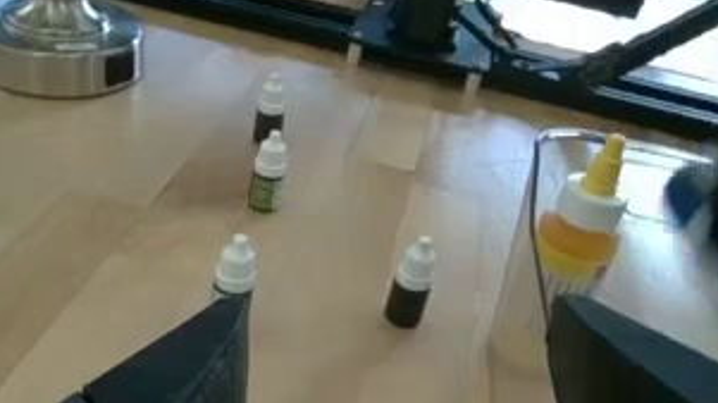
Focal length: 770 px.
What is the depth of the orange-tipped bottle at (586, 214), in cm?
31.0
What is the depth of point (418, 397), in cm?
34.8
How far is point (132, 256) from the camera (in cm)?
40.0
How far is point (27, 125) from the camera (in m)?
0.50
